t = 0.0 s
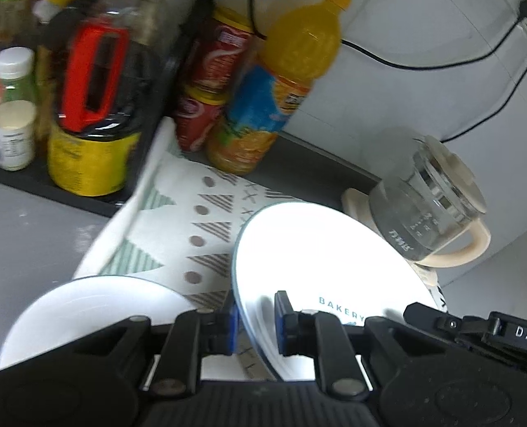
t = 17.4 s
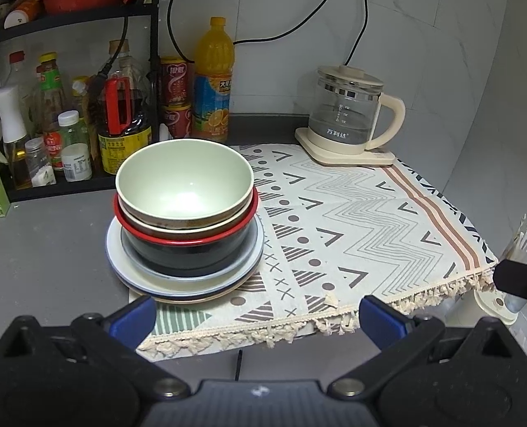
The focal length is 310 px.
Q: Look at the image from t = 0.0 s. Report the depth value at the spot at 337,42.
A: The spot at 337,42 sits about 30.0 cm away.
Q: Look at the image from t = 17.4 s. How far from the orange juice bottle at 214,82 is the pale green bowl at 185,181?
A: approx 28.4 cm
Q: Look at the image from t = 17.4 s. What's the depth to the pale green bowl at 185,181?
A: The depth is 38.6 cm.
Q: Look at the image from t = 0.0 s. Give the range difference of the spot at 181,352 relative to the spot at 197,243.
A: About -26.5 cm.
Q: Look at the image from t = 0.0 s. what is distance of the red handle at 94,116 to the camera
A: The red handle at 94,116 sits about 21.9 cm away.
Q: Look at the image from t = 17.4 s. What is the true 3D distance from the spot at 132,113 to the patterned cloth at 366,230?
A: Approximately 43.6 cm.
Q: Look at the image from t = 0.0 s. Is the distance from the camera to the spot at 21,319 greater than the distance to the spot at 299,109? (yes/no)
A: no
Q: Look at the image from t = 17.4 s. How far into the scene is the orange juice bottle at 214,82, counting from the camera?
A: It's roughly 56.5 cm from the lens.
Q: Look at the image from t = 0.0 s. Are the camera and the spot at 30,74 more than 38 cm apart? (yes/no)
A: no
